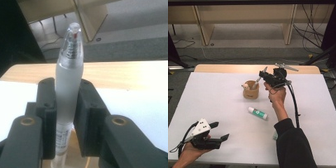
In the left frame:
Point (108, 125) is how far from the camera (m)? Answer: 0.071m
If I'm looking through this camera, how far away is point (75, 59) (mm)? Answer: 76mm
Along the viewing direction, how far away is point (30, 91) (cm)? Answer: 39.2cm
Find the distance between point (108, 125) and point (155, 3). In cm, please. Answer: 215.5cm
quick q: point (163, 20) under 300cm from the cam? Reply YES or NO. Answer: YES
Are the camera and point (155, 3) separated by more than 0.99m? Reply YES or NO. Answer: YES
